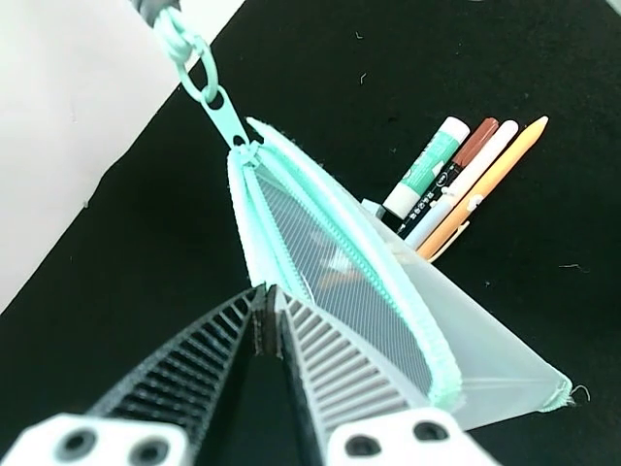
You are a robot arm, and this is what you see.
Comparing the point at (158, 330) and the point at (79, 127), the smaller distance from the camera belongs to the point at (158, 330).
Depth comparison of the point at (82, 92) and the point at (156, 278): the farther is the point at (82, 92).
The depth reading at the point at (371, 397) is 4 inches.
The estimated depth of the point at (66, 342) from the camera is 17 inches.
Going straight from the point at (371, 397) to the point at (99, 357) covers 15 inches.
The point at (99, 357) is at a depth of 16 inches.
